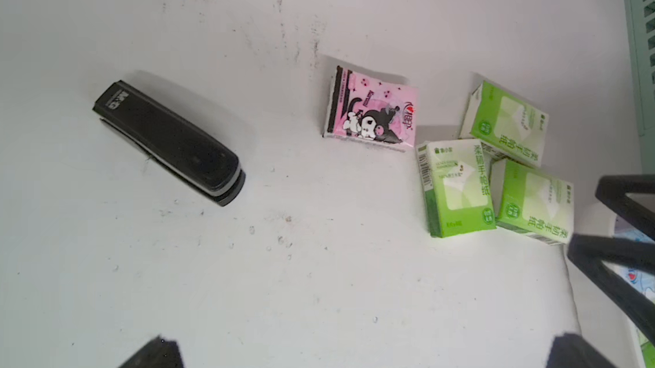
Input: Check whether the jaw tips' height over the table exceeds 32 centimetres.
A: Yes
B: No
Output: B: No
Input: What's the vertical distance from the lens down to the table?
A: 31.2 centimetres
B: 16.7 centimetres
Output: A: 31.2 centimetres
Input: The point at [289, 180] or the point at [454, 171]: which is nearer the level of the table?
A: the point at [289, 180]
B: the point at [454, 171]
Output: A: the point at [289, 180]
